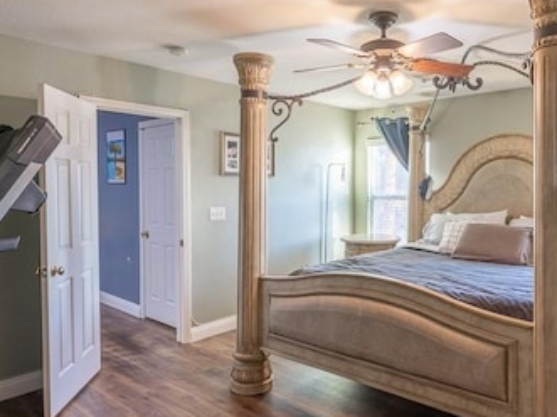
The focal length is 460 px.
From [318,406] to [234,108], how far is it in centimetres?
290

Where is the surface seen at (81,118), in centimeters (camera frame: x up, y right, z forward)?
(66, -136, 352)

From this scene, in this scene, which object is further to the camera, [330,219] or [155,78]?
[330,219]

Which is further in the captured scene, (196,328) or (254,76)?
(196,328)

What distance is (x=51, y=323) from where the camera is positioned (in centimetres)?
319

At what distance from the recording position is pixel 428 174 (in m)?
5.08

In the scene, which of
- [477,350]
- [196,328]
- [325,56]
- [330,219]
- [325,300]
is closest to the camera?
[477,350]

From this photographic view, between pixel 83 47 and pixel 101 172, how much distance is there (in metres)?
2.56

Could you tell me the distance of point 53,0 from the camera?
2706 mm

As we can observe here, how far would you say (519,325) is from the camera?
2077mm

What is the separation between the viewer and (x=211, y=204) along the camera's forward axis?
4.64 meters

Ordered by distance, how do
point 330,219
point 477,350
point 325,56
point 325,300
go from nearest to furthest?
1. point 477,350
2. point 325,300
3. point 325,56
4. point 330,219

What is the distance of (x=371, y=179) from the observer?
5.91 metres

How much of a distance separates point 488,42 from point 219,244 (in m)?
3.06

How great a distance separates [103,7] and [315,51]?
4.78 ft

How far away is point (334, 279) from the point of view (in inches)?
114

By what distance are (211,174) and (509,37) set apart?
2.91m

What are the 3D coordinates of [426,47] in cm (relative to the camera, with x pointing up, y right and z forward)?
(87, 81, 236)

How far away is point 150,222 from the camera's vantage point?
17.0ft

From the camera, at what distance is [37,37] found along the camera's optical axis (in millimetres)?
3448

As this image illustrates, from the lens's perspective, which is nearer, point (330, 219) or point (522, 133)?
point (522, 133)

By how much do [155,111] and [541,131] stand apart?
10.6 ft

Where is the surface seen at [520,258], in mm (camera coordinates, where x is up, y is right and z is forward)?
(-385, 1879, 3394)
